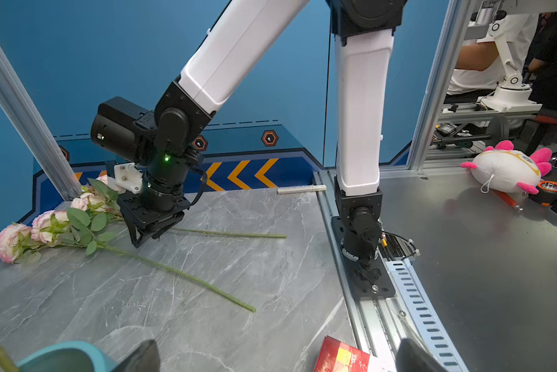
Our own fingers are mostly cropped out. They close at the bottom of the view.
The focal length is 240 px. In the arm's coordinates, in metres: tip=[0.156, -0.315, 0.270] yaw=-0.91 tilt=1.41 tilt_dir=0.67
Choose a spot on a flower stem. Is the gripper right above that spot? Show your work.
Flower stem: pixel (235, 300)
Spot straight below the gripper: below the image
Gap right in the image ~ -0.086 m
Gap up in the image ~ 0.207 m
Image right, in the arm's axes = (cos(yaw), sin(yaw)) = (cos(-0.91), sin(-0.91)) = (0.614, -0.790)
Image up, in the arm's axes = (-sin(yaw), cos(yaw)) = (0.790, 0.614)
Move = gap right * image right + gap up * image up = -0.086 * (0.614, -0.790) + 0.207 * (0.790, 0.614) = (0.111, 0.195) m
New position = tip + move = (0.156, -0.315) + (0.111, 0.195) = (0.267, -0.120) m
Length of the move = sqrt(0.111**2 + 0.195**2) = 0.224 m
Lined up (within 0.02 m)? 0.224 >= 0.02, so no
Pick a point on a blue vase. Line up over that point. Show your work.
Blue vase: pixel (68, 367)
Spot straight below the gripper: below the image
Gap right in the image ~ -0.135 m
Gap up in the image ~ 0.027 m
Image right, in the arm's axes = (cos(yaw), sin(yaw)) = (cos(-0.91), sin(-0.91)) = (0.614, -0.790)
Image up, in the arm's axes = (-sin(yaw), cos(yaw)) = (0.790, 0.614)
Move = gap right * image right + gap up * image up = -0.135 * (0.614, -0.790) + 0.027 * (0.790, 0.614) = (-0.062, 0.123) m
New position = tip + move = (0.156, -0.315) + (-0.062, 0.123) = (0.094, -0.192) m
Length of the move = sqrt((-0.062)**2 + 0.123**2) = 0.138 m
Already lined up (within 0.02 m)? 0.138 >= 0.02, so no
